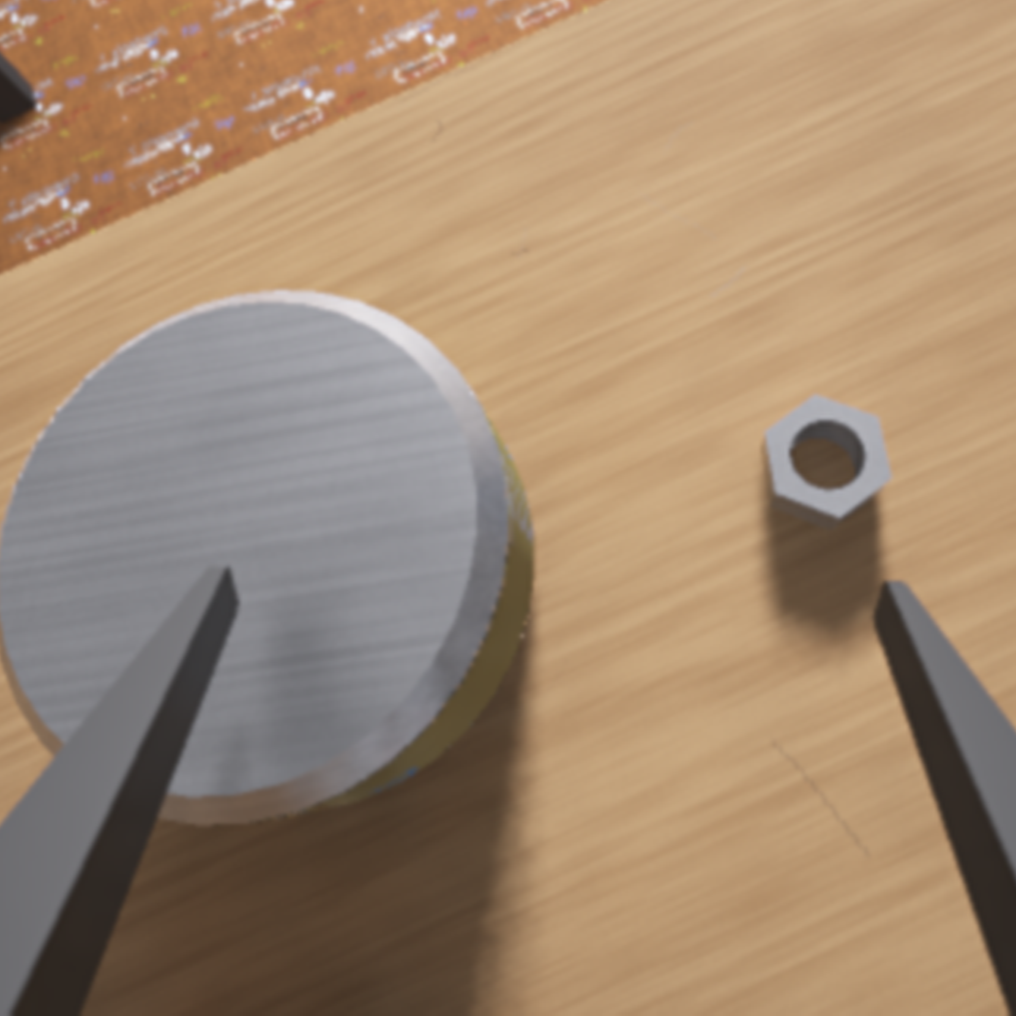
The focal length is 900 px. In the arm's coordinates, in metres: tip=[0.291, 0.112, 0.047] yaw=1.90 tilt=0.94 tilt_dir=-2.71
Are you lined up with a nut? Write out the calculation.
Nut: at (837, 430)
Spot straight below the gripper: (584, 626)
Error right in the picture ≈ 0.045 m
Error up in the picture ≈ 0.033 m
Picture right, in the arm's axes = (cos(yaw), sin(yaw)) = (cos(1.90), sin(1.90)) = (-0.323, 0.946)
Picture up, in the arm's axes = (-sin(yaw), cos(yaw)) = (-0.946, -0.323)
Move = error right × picture right + error up × picture up = 0.045 × (-0.323, 0.946) + 0.033 × (-0.946, -0.323) = (-0.046, 0.032) m
New position = tip + move = (0.291, 0.112) + (-0.046, 0.032) = (0.245, 0.144) m
Distance to move = √((-0.046)² + 0.032²) = 0.056 m
Lined up (within 0.02 m)? 0.056 ≥ 0.02, so no
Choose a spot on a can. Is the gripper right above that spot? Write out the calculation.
Can: at (310, 531)
Spot straight below the gripper: (584, 626)
Error right in the picture ≈ -0.038 m
Error up in the picture ≈ 0.010 m
Picture right, in the arm's axes = (cos(yaw), sin(yaw)) = (cos(1.90), sin(1.90)) = (-0.323, 0.946)
Picture up, in the arm's axes = (-sin(yaw), cos(yaw)) = (-0.946, -0.323)
Move = error right × picture right + error up × picture up = -0.038 × (-0.323, 0.946) + 0.010 × (-0.946, -0.323) = (0.003, -0.039) m
New position = tip + move = (0.291, 0.112) + (0.003, -0.039) = (0.294, 0.073) m
Distance to move = √(0.003² + (-0.039)²) = 0.039 m
Lined up (within 0.02 m)? 0.039 ≥ 0.02, so no
